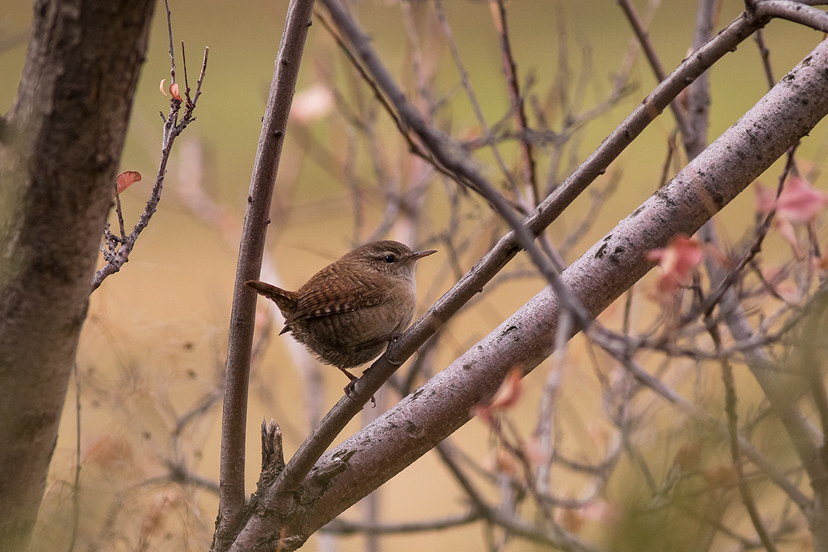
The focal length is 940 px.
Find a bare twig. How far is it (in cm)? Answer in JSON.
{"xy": [151, 203], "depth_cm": 35.2}
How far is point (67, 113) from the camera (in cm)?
27.6
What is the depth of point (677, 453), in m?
0.284
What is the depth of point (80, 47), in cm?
27.2
